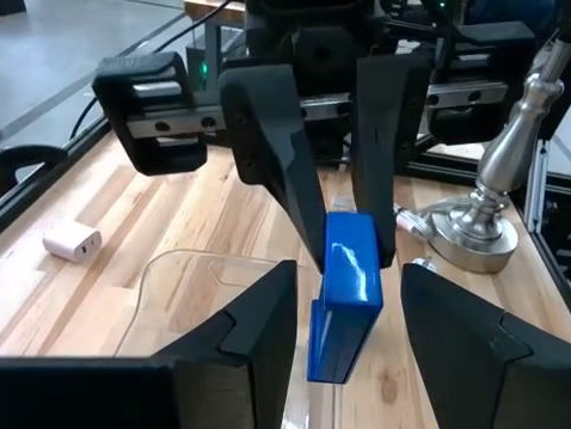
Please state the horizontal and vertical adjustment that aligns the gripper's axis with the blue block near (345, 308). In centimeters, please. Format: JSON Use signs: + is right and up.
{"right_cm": -0.2, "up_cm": -0.3}
